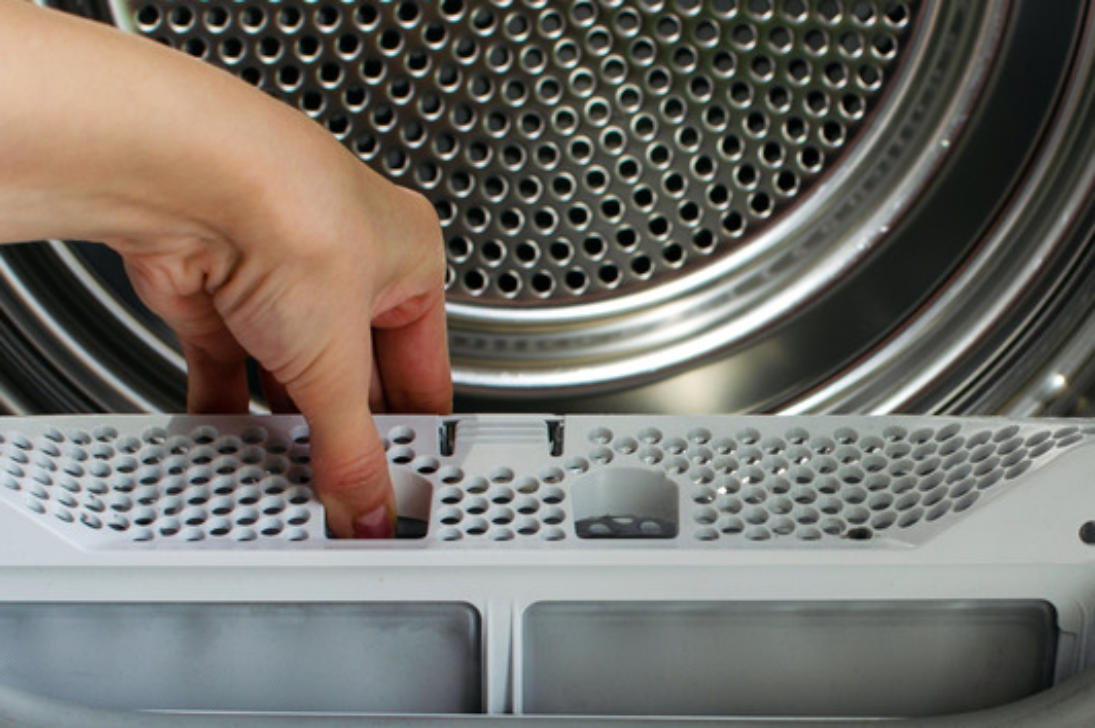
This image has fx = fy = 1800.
Tell me how long the gray plastic panel at x=785, y=657 is, end to end. Tell me briefly.

Best guess, 15.0 cm.

How far off is the gray plastic panel at x=785, y=657 from whoever took this picture? Answer in a sentence.

The depth is 50.8 cm.

Work out how far the gray plastic panel at x=785, y=657 is from the gray filter insert at x=511, y=560. Tell me briefly.

8.4 cm or so.

